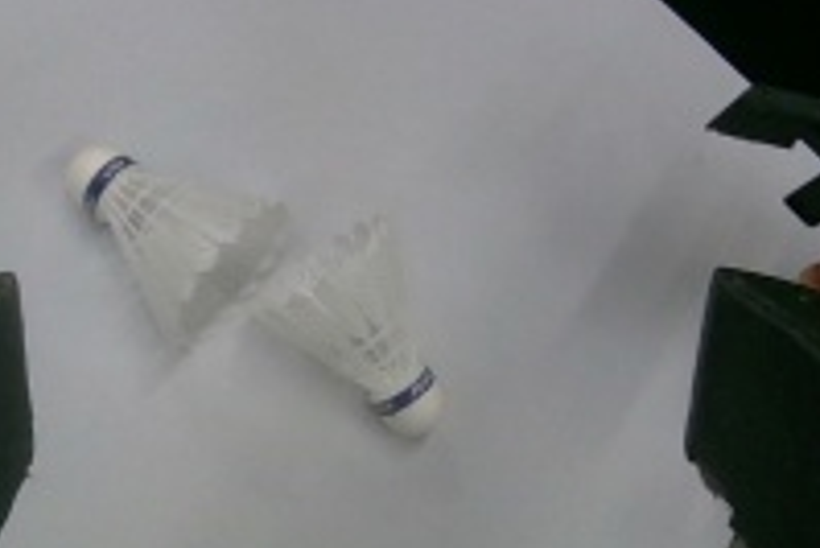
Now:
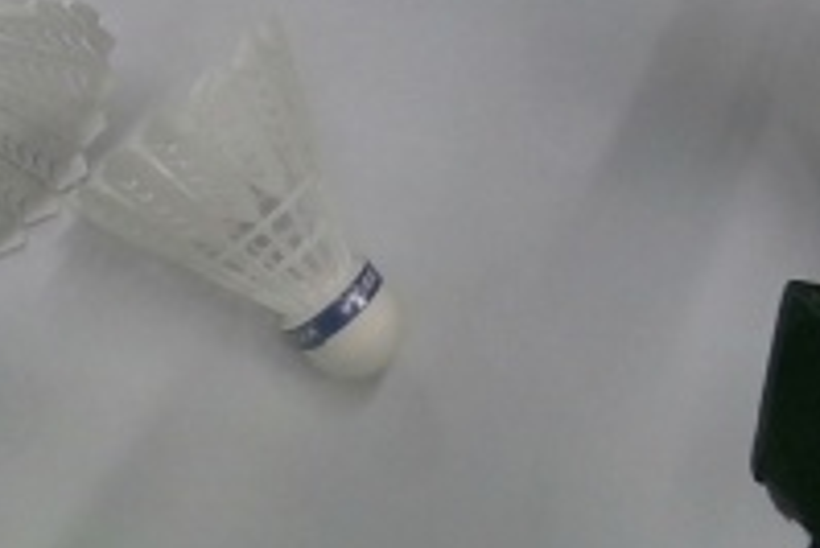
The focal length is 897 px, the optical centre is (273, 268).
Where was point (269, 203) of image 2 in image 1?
[375, 327]
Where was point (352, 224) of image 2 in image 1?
[422, 340]
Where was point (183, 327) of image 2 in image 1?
[307, 392]
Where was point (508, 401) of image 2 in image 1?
[505, 460]
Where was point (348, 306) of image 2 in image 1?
[413, 392]
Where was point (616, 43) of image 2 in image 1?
[605, 216]
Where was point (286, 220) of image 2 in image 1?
[383, 338]
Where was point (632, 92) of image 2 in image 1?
[612, 254]
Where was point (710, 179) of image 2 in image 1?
[660, 320]
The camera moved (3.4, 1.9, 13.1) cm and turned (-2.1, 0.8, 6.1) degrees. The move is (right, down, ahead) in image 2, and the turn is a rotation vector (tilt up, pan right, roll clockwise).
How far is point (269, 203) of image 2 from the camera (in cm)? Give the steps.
Match in image 1: (375, 327)
Lens distortion: small
With the camera's turn undone = (375, 327) rotated by (2.1, -0.8, -6.1) degrees = (366, 284)
Disparity in x = 366 − 269 = 97 px
Pixels from centre = 366 − 273 = 93 px
Depth = (focal length × move right − pixels from centre × move ahead) ÷ disparity = (897 × 3.4 − 93 × 13.1) ÷ 97 = (3049.8 − 1218.3) ÷ 97 = 1831.5 ÷ 97 = 18.9 cm
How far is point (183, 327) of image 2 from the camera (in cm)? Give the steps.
Match in image 1: (307, 392)
Lens distortion: small
With the camera's turn undone = (307, 392) rotated by (2.1, -0.8, -6.1) degrees = (306, 355)
Disparity in x = 306 − 183 = 123 px
Pixels from centre = 306 − 273 = 33 px
Depth = (focal length × move right − pixels from centre × move ahead) ÷ disparity = (897 × 3.4 − 33 × 13.1) ÷ 123 = (3049.8 − 432.3) ÷ 123 = 2617.5 ÷ 123 = 21.3 cm
